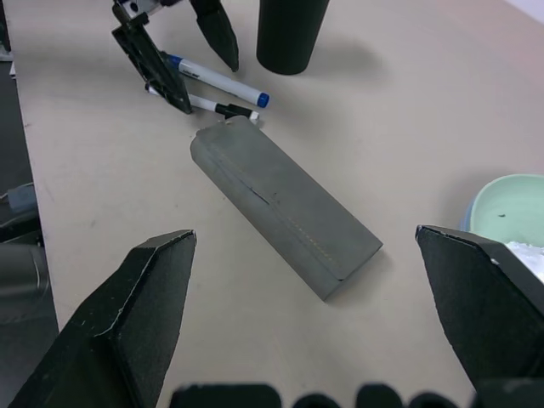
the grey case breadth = 55 mm.
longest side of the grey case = 149 mm.
